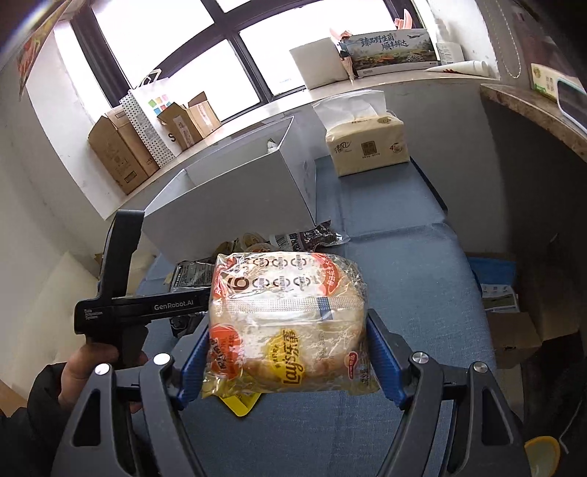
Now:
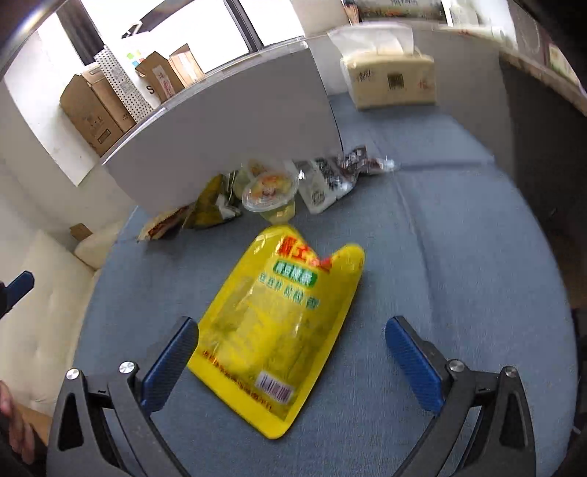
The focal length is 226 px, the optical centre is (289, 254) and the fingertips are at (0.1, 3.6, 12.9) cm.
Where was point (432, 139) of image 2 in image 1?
[391, 207]
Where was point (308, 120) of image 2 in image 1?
[284, 205]
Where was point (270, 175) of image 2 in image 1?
[257, 248]
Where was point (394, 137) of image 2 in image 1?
[357, 209]
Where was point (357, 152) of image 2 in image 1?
[321, 226]
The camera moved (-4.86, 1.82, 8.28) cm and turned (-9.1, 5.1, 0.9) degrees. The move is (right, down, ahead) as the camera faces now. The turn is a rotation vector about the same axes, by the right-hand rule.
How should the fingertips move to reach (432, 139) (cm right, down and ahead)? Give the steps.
Same point in image 1: (391, 207)
Lens distortion: too large to triangulate
Depth by eye ≈ 18.5 cm
Right of the camera ≈ 15.5 cm
Down from the camera ≈ -12.4 cm
From the fingertips = (right, down, depth) − fingertips = (15.5, -12.4, 18.5) − (0.1, 3.6, 12.9) = (15.4, -16.0, 5.6) cm
Between the fingers? no
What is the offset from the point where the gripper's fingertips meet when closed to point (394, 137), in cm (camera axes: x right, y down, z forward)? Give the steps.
Same point in image 1: (357, 209)
Lens distortion: too large to triangulate
Depth by eye ≈ 20.5 cm
Right of the camera ≈ 11.5 cm
Down from the camera ≈ -12.8 cm
From the fingertips = (right, down, depth) − fingertips = (11.5, -12.8, 20.5) − (0.1, 3.6, 12.9) = (11.4, -16.4, 7.6) cm
Between the fingers? no
